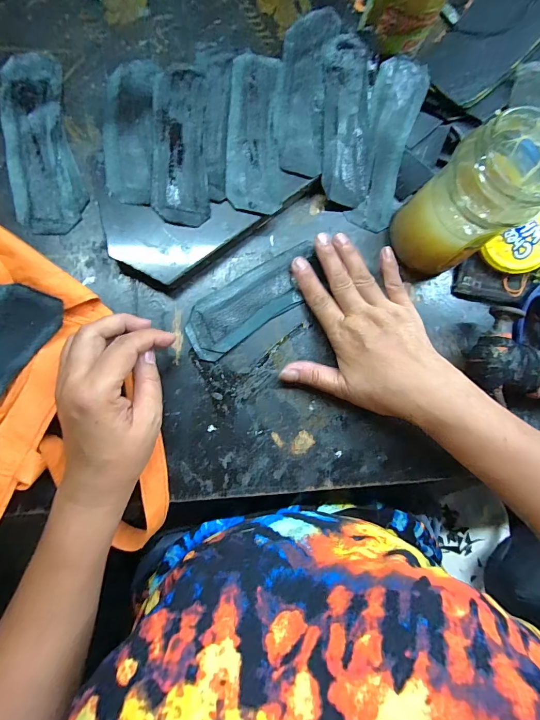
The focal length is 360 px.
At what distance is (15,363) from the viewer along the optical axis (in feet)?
0.951

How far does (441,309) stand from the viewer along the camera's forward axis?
361 mm

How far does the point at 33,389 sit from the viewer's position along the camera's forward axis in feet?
0.939

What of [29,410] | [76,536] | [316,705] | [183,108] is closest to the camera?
[316,705]

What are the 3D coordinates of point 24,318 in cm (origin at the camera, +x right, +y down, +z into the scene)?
(-19.5, -3.3, 28.4)

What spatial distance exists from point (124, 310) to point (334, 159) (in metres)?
0.239

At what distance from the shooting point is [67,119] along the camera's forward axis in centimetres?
32.6

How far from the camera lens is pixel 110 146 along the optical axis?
308 millimetres

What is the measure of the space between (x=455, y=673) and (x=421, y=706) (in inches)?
0.85

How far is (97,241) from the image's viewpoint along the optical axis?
0.324 meters

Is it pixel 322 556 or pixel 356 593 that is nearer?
pixel 356 593

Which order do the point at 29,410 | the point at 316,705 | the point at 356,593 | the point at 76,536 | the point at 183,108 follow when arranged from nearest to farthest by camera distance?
the point at 316,705 < the point at 356,593 < the point at 76,536 < the point at 29,410 < the point at 183,108

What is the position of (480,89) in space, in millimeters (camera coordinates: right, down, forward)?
(195, -250, 330)

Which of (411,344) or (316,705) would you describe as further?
(411,344)

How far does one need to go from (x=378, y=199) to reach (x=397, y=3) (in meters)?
0.148

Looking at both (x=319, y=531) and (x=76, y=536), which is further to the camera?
(x=319, y=531)

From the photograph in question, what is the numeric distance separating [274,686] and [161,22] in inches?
20.96

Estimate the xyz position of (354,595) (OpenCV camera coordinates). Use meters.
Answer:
(0.051, 0.141, 0.213)

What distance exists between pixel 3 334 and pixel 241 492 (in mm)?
233

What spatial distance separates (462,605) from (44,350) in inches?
13.34

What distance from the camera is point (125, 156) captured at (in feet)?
1.012

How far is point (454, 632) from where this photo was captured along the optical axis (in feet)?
0.595

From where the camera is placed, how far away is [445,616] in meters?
0.188
